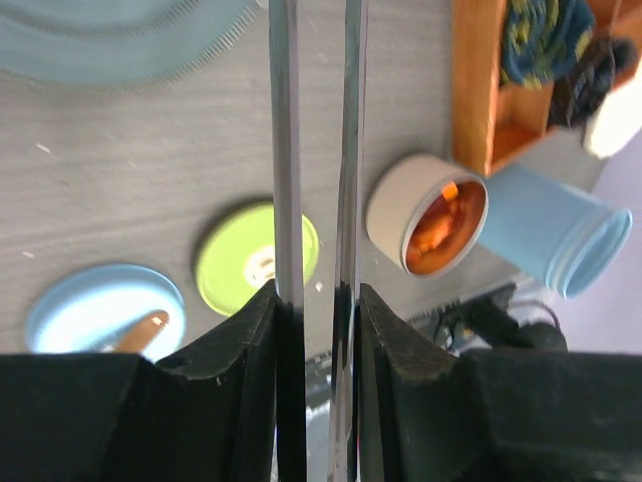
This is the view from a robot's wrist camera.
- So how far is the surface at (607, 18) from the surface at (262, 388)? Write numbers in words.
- Forty-nine centimetres.
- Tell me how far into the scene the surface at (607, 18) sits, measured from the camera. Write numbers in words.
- Thirty-nine centimetres.
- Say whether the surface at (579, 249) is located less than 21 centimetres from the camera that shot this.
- No.
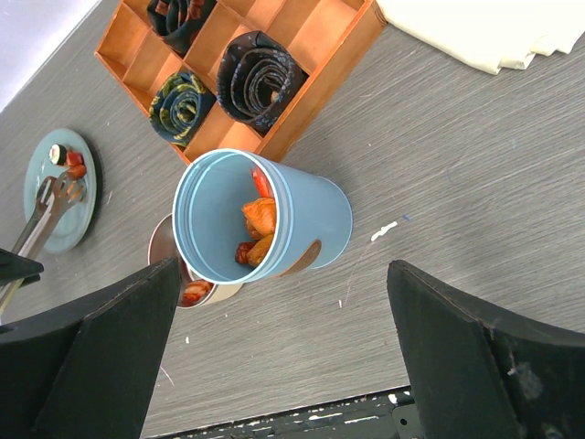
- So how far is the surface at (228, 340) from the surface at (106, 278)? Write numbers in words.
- Twenty-six centimetres.
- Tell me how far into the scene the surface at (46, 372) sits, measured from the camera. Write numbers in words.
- Seven centimetres.
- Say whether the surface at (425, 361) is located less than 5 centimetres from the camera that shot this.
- No.
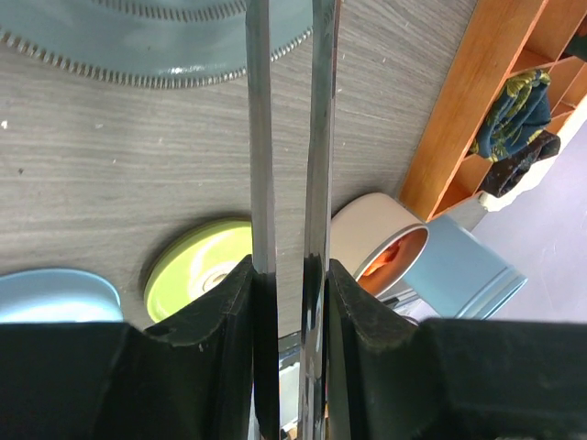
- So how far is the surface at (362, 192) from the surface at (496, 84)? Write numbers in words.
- Fifteen centimetres.
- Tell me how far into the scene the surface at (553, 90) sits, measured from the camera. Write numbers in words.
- Forty centimetres.
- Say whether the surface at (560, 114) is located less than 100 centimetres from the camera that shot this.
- Yes.
